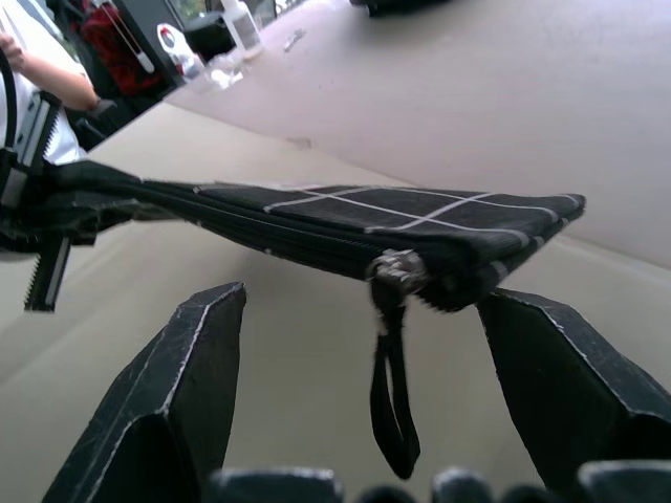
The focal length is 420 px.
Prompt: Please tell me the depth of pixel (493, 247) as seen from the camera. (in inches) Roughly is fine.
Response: 3 inches

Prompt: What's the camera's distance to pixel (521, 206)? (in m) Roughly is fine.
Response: 0.13 meters

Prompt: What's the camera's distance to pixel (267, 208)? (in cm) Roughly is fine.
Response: 12 centimeters

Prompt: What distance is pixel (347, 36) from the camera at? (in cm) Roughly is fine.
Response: 51 centimeters

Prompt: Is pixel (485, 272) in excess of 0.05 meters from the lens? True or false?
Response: true

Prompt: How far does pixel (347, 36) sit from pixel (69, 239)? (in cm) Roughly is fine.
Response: 42 centimeters

